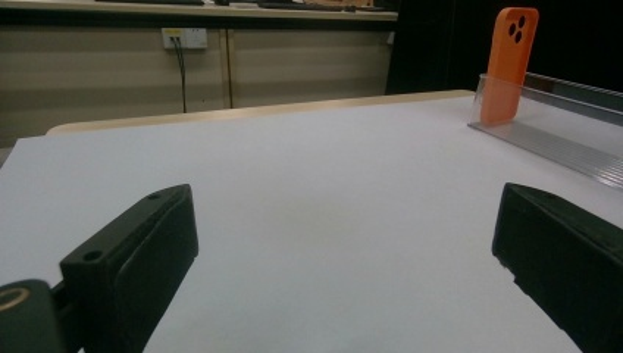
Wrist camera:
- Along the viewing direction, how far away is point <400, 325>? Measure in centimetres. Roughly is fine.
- 18 cm, roughly.
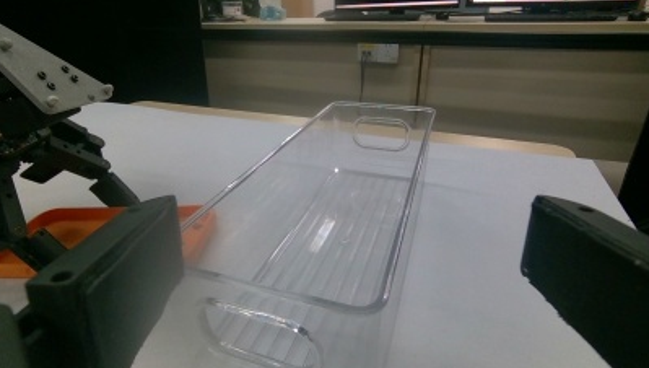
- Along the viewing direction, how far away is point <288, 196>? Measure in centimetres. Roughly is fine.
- 27 cm, roughly.
